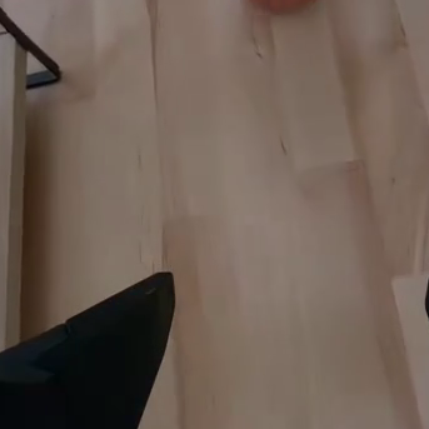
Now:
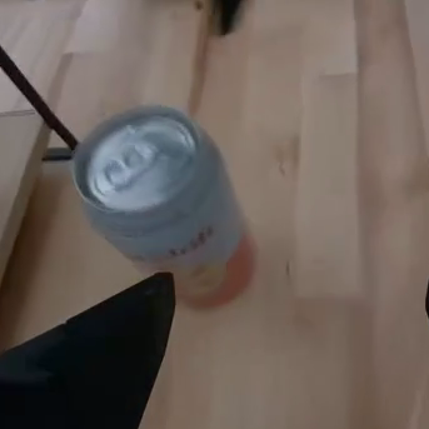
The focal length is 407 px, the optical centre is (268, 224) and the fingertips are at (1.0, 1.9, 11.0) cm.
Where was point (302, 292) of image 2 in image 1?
[299, 165]
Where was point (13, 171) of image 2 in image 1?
[0, 100]
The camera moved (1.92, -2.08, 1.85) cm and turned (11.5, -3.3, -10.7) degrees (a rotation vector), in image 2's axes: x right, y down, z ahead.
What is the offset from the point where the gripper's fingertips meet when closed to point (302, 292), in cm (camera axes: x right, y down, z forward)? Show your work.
Same point in image 1: (299, 165)
Lens distortion: small
Corrected for the turn = (299, 165) rotated by (-11.5, 3.3, 10.7) degrees = (325, 256)
Parallax in y = 256 − 292 = -36 px
Pixels from centre = 256 − 224 = 32 px
Depth = (focal length × move down − pixels from centre × move ahead) ÷ parallax = (407 × (-2.08) − 32 × 1.85) ÷ (-36) = (-846.56 − 59.2) ÷ (-36) = -905.76 ÷ (-36) = 25.2 cm
Right of the camera = (x − centre x) × depth ÷ focal length = (302 − 268) × 25.2 ÷ 407 = 2.1 cm
Down from the camera = (y − centre y) × depth ÷ focal length = (292 − 224) × 25.2 ÷ 407 = 4.2 cm
Offset = (right, down, depth) − fingertips = (2.1, 4.2, 25.2) − (1.0, 1.9, 11.0) = (1.1, 2.3, 14.2) cm
Would closing now pinch that exact spot? no
